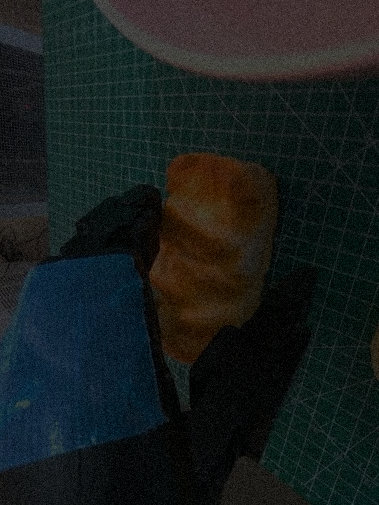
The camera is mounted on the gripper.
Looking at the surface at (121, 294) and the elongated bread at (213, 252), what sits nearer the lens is the surface at (121, 294).
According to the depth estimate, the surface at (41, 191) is 1204 mm from the camera.
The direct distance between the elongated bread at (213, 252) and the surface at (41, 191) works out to 1246 mm.
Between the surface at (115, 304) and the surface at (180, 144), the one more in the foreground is the surface at (115, 304).
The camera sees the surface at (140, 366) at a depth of 62 mm.
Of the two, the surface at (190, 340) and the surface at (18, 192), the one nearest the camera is the surface at (190, 340).
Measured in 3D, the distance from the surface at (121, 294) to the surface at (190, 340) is 85 mm.
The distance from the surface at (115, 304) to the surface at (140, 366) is 16 mm.
